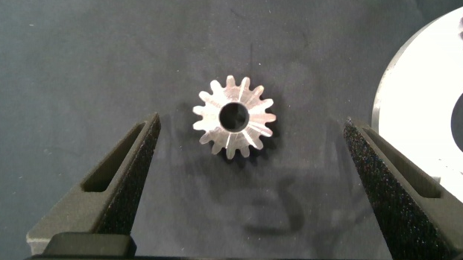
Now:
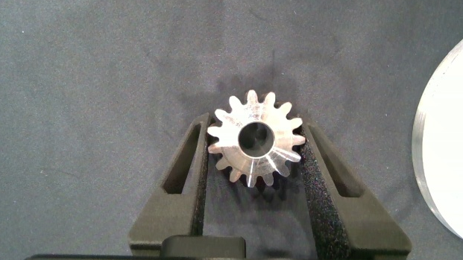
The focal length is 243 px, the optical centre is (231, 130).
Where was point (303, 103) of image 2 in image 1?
[277, 90]
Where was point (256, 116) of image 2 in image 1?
[234, 97]
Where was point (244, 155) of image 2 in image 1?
[224, 131]
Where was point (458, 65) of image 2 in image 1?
[406, 58]
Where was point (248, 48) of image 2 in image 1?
[229, 41]
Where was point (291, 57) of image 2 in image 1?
[266, 50]
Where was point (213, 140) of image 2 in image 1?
[197, 118]
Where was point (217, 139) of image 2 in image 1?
[201, 117]
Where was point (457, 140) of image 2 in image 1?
[408, 122]
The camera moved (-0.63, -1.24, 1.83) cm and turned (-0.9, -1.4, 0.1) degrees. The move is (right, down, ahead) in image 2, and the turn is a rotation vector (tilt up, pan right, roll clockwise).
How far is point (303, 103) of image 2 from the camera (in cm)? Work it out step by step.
Same point in image 1: (277, 90)
Lens distortion: small
Corrected for the turn = (277, 90) rotated by (0.9, 1.4, -0.1) degrees = (283, 86)
Disparity in x = 283 - 303 = -20 px
Pixels from centre = 283 - 231 = 52 px
Depth = (focal length * move right - pixels from centre * move ahead) / disparity = (243 * (-0.63) - 52 * 1.83) / (-20) = (-153.09 - 95.16) / (-20) = -248.25 / (-20) = 12.4 cm
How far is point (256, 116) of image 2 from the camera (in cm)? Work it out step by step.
Same point in image 1: (234, 97)
Lens distortion: small
Corrected for the turn = (234, 97) rotated by (0.9, 1.4, -0.1) degrees = (240, 93)
Disparity in y = 93 - 116 = -23 px
Pixels from centre = 93 - 130 = -37 px
Depth = (focal length * move down - pixels from centre * move ahead) / disparity = (243 * (-1.24) - (-37) * 1.83) / (-23) = (-301.32 - (-67.71)) / (-23) = -233.61 / (-23) = 10.2 cm
